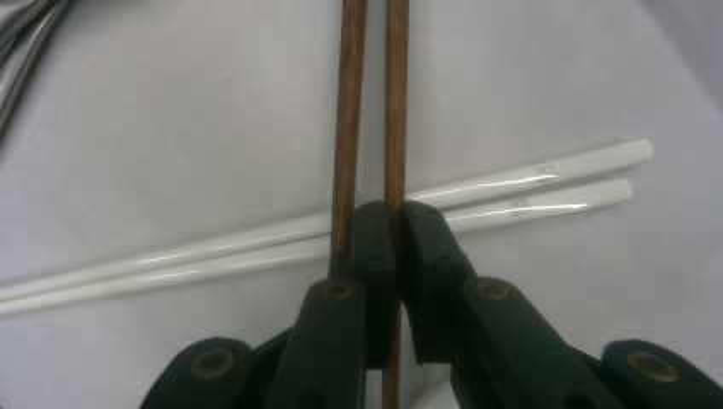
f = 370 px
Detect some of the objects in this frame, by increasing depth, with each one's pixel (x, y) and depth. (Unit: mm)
- white chopstick: [628, 154], 112 mm
- white chopstick: [614, 191], 112 mm

